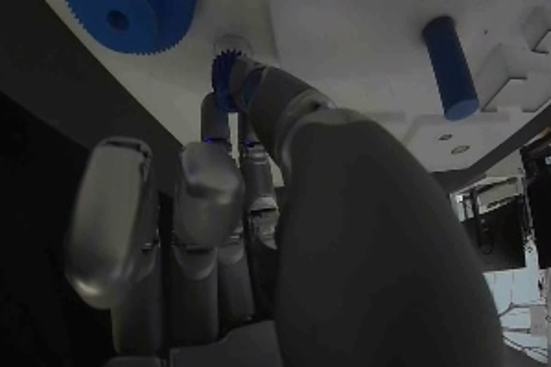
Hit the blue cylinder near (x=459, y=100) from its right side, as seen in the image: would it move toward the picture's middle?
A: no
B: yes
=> B
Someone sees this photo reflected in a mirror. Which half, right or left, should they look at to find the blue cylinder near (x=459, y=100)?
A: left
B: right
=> A
